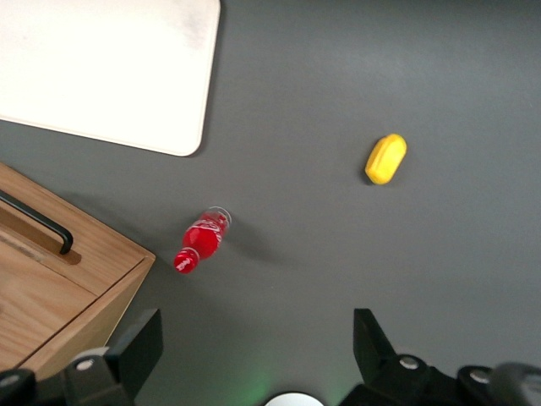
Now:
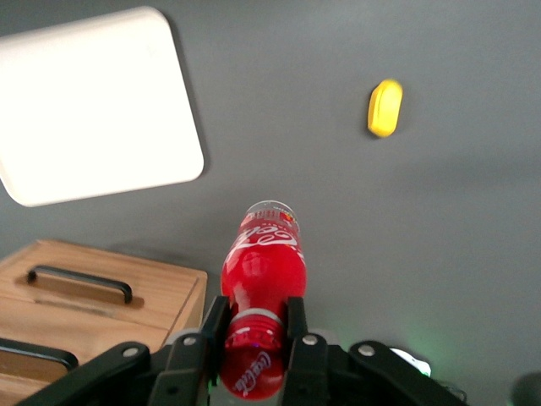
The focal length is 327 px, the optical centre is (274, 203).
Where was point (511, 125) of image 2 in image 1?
[485, 217]
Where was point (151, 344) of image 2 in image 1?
[71, 305]
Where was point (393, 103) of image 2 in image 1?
[395, 157]
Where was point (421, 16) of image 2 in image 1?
[442, 92]
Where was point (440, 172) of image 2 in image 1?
[413, 237]
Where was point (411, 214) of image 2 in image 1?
[374, 267]
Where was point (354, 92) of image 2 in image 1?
[363, 134]
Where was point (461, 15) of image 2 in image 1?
[474, 106]
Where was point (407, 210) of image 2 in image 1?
[372, 261]
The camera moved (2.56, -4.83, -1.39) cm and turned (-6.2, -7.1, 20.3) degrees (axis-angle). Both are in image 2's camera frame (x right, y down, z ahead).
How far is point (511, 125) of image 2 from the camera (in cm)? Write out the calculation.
Match in image 1: (485, 217)
Lens distortion: small
Corrected for the turn = (485, 217) rotated by (6.2, 7.1, -20.3) degrees = (535, 92)
Disparity in y = 92 − 125 = -33 px
Pixels from centre = 92 − 203 = -111 px
Depth = (focal length × move down − pixels from centre × move ahead) / disparity = (327 × (-4.83) − (-111) × (-1.39)) / (-33) = (-1579.41 − 154.29) / (-33) = -1733.7 / (-33) = 52.5 cm
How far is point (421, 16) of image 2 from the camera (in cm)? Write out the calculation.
Match in image 1: (442, 92)
Lens distortion: small
Corrected for the turn = (442, 92) rotated by (6.2, 7.1, -20.3) degrees = (444, -25)
Disparity in y = -25 − 16 = -41 px
Pixels from centre = -25 − 203 = -228 px
Depth = (focal length × move down − pixels from centre × move ahead) / disparity = (327 × (-4.83) − (-228) × (-1.39)) / (-41) = (-1579.41 − 316.92) / (-41) = -1896.33 / (-41) = 46.3 cm
